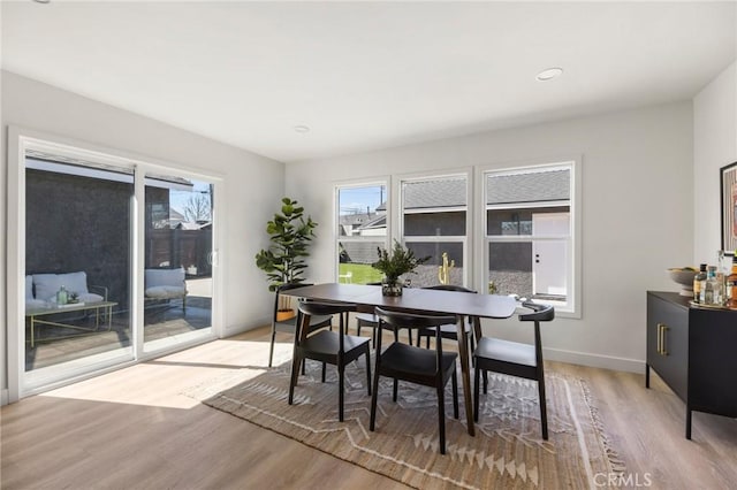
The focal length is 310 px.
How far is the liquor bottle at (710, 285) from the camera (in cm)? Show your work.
Edge pixels: (712, 265), (710, 306)
Actual size ~ 25.7 cm
Size in pixels = sqrt((712 - 710)**2 + (306 - 265)**2) = 41 px
Depth = focal length * actual size / size in pixels = 310 * 25.7 / 41 = 194.3 cm
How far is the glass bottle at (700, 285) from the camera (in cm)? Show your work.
Edge pixels: (704, 263), (694, 301)
Actual size ~ 26.7 cm
Size in pixels = sqrt((704 - 694)**2 + (301 - 263)**2) = 39 px
Depth = focal length * actual size / size in pixels = 310 * 26.7 / 39 = 212.2 cm
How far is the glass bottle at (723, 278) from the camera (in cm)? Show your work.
Edge pixels: (725, 253), (721, 305)
Actual size ~ 33.1 cm
Size in pixels = sqrt((725 - 721)**2 + (305 - 253)**2) = 52 px
Depth = focal length * actual size / size in pixels = 310 * 33.1 / 52 = 197.3 cm
